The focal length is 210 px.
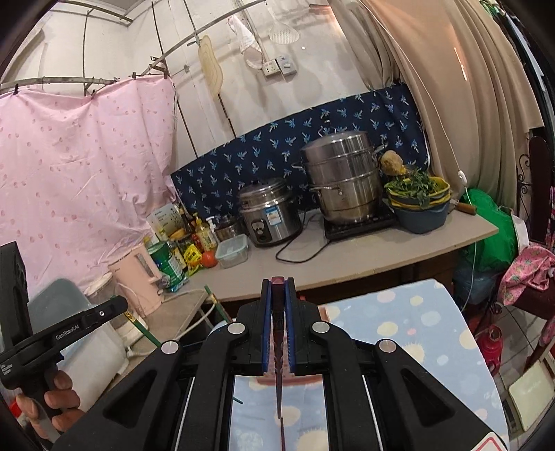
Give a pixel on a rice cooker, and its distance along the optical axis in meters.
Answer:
(269, 217), 0.882 meters

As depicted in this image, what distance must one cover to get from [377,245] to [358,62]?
99.8 cm

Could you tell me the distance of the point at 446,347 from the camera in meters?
0.275

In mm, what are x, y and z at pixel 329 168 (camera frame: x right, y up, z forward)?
(170, 220, 692)

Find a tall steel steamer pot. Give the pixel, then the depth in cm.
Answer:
(343, 177), 68.4 cm

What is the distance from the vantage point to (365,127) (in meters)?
0.921

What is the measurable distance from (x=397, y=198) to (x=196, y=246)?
0.954m

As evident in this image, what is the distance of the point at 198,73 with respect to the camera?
99.6 cm

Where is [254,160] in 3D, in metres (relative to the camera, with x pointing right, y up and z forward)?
(-0.128, 0.381, 1.079)

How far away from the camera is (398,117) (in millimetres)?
797

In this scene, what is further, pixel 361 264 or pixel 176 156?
pixel 176 156

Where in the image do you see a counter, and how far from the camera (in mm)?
[364,264], 601 mm

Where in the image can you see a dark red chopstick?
(278,347)

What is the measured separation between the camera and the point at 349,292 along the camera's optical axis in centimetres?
68.1

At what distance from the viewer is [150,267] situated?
68.8 centimetres

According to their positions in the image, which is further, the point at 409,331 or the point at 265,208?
the point at 265,208

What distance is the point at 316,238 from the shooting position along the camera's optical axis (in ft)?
2.854

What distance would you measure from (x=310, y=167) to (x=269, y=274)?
1.333 feet

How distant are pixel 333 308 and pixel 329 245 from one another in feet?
0.987

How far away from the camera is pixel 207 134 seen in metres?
1.160
